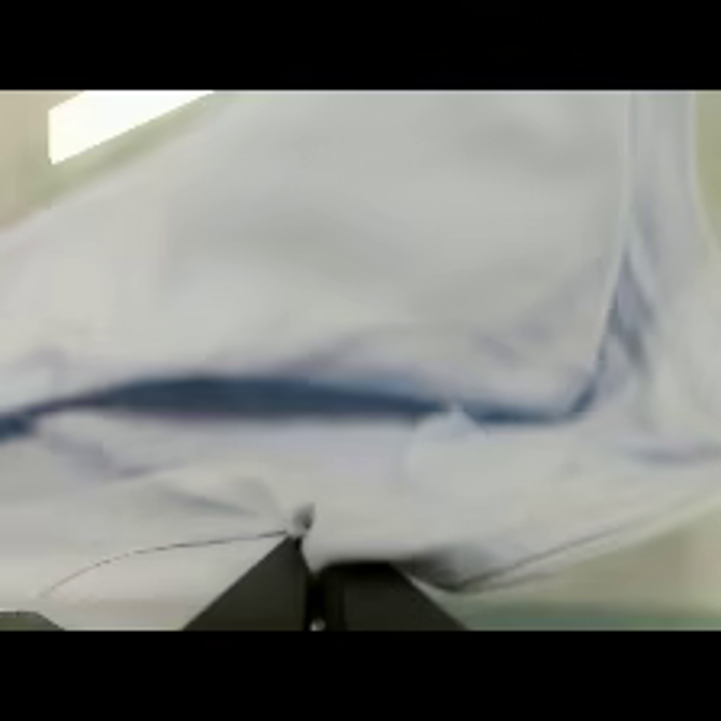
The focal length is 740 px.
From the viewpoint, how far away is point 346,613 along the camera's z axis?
156mm

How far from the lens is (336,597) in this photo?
0.554ft

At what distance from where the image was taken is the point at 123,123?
0.40 metres

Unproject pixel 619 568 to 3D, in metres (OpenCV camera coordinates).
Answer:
(0.105, 0.057, 0.254)

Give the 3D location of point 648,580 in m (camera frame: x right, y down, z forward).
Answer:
(0.114, 0.061, 0.251)

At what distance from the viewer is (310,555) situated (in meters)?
0.18

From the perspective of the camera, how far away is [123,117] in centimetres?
40.2

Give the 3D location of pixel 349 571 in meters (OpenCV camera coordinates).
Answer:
(0.008, 0.037, 0.161)

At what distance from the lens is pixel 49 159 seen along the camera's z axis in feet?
1.41

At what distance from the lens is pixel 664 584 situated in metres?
0.25

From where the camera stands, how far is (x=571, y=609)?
26.1 centimetres

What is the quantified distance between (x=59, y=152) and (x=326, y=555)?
0.34 meters

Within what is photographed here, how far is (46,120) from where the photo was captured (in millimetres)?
429
